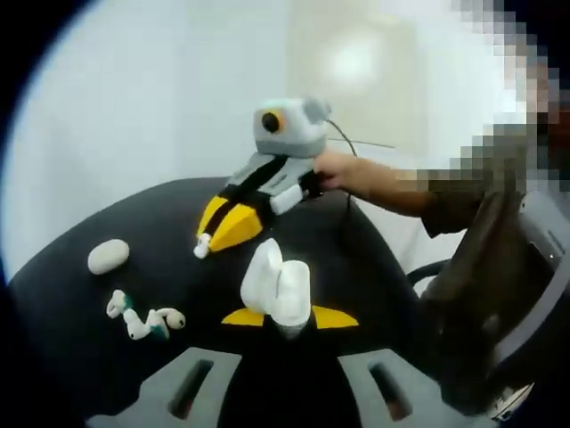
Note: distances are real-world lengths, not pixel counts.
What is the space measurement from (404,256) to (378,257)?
79.0 cm

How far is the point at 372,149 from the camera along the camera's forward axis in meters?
0.672

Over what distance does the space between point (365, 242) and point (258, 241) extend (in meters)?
0.136

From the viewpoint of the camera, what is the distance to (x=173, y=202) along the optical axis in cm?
38.2

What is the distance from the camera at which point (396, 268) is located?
175 millimetres

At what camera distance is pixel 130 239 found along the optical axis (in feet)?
0.689

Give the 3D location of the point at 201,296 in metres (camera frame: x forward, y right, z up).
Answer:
(0.134, -0.074, -0.063)

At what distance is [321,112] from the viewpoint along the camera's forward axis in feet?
0.557

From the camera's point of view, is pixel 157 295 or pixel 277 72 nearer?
pixel 157 295

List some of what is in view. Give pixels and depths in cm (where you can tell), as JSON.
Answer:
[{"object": "open white charging case", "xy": [277, 285], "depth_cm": 10.6}, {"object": "closed white oval case", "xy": [108, 256]}, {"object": "small white earphone", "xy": [202, 245], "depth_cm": 15.1}, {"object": "dark table", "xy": [80, 294]}]

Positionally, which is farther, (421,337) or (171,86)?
(171,86)

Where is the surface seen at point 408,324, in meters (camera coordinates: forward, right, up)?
(0.106, 0.088, -0.078)

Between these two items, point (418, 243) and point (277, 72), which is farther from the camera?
point (418, 243)

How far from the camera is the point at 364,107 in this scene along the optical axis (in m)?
0.608

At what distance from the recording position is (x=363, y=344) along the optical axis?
0.063 metres

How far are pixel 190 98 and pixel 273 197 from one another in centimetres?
79.8

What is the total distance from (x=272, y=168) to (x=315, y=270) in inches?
4.80

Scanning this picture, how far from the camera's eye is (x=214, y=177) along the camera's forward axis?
683mm
